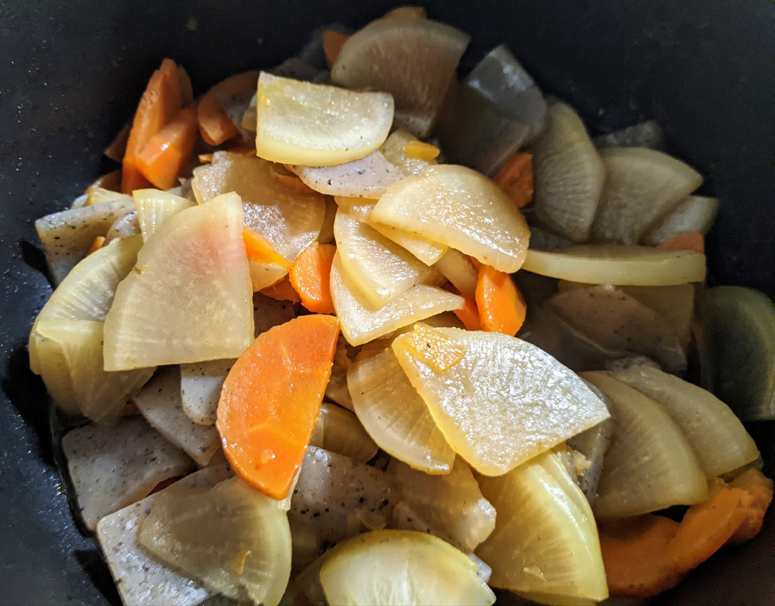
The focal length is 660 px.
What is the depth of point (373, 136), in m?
0.178
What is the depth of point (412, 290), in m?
0.166
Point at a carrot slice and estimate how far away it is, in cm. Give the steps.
Location: (276, 401)
Edge pixels: (248, 482), (307, 316)
Size in pixels = sqrt((307 - 248)^2 + (482 - 316)^2) = 176 px
Real size ≈ 4.0 cm
Distance from the camera = focal length * real size / size in pixels = 660 * 4.0 / 176 = 15.0 cm
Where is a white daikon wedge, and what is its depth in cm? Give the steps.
Location: (494, 394)
Edge pixels: (392, 345), (583, 429)
Size in pixels = sqrt((583 - 392)^2 + (429 - 345)^2) = 209 px
Real size ≈ 4.8 cm
Distance from the camera = focal length * real size / size in pixels = 660 * 4.8 / 209 = 15.2 cm
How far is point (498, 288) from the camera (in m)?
0.173
